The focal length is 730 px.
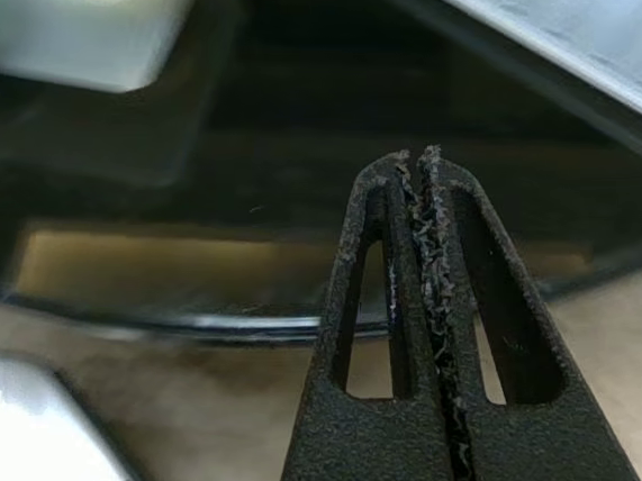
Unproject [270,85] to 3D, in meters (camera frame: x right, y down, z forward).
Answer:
(-0.028, -0.087, 0.404)

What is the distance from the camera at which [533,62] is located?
16.47 inches

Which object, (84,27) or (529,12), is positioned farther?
(529,12)

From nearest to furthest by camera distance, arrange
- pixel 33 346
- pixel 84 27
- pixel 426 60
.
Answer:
1. pixel 84 27
2. pixel 426 60
3. pixel 33 346

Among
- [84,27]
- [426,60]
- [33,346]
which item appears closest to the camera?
[84,27]

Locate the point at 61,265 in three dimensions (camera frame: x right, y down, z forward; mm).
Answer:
(-122, 11, 346)

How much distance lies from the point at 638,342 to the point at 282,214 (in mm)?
564

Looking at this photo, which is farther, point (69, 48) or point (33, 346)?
point (33, 346)

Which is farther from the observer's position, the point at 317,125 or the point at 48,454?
the point at 48,454

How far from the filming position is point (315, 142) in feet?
1.267

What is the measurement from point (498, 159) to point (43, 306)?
0.238 meters

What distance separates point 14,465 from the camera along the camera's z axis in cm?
46.5

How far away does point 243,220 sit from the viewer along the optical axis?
361 mm

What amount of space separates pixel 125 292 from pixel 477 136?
19.9 centimetres

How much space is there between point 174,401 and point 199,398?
0.080ft

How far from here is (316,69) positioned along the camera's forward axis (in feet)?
1.352

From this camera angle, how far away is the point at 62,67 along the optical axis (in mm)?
387

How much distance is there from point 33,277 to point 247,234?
0.332 feet

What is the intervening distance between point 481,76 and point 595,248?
0.398 feet

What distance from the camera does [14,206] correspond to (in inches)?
14.22

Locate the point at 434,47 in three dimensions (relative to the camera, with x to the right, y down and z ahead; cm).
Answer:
(6.7, -11.4, 42.3)

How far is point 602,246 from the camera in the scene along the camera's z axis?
1.176ft

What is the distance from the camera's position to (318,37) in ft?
1.393
